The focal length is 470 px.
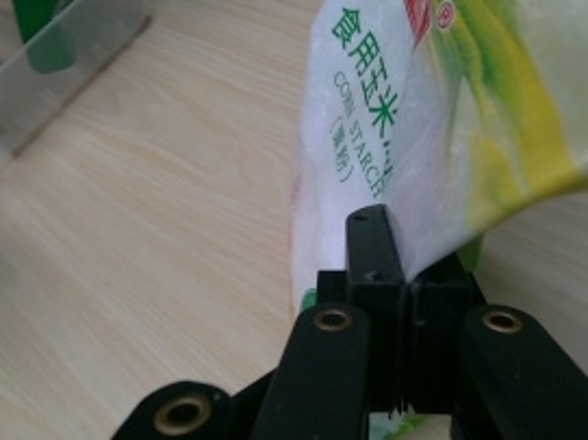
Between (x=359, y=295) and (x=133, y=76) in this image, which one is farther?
(x=133, y=76)

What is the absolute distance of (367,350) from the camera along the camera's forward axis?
6.4 centimetres

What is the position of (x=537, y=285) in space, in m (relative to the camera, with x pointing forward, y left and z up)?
(0.179, -0.097, -0.026)

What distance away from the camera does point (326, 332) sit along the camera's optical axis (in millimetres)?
69

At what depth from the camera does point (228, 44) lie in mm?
339

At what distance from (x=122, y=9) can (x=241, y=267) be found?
24.8 cm

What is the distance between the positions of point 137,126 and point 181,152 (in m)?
0.052

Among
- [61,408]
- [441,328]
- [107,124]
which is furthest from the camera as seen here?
[107,124]

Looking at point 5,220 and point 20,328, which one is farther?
point 5,220

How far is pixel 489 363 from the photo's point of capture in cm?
6.0

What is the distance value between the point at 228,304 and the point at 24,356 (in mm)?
120

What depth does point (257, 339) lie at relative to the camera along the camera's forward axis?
217mm

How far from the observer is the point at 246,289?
9.15 inches

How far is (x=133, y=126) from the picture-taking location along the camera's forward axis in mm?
332

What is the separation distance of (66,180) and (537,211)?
291 millimetres

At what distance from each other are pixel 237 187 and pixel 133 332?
0.092 m

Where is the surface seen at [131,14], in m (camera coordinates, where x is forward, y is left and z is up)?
(0.375, 0.125, 0.160)

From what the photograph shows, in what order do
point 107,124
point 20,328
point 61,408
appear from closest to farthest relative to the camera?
point 61,408
point 20,328
point 107,124

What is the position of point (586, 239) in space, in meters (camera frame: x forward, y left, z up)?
(0.179, -0.118, -0.008)

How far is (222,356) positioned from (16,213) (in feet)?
0.656

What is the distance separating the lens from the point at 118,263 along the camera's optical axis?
274 mm

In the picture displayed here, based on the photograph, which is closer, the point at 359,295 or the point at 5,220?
the point at 359,295

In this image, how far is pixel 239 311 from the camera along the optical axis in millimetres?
228
